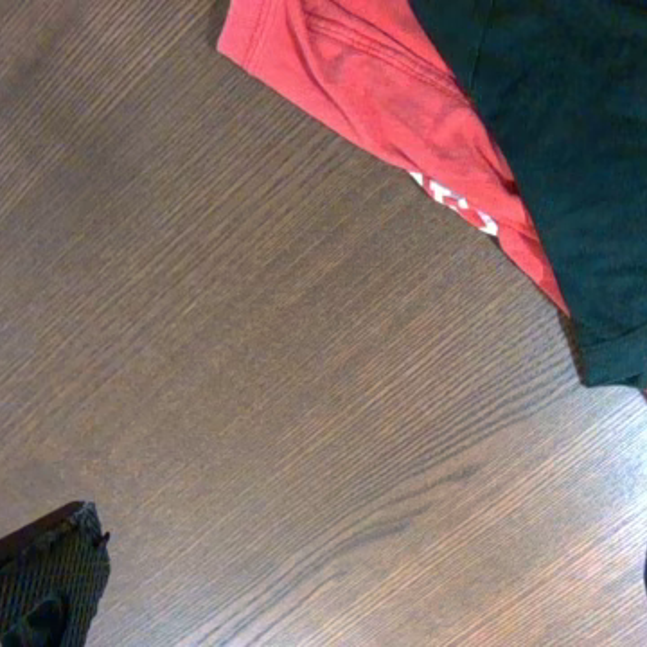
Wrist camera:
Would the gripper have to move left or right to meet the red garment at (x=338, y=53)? Left
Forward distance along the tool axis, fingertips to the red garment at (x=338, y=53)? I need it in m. 0.243 m
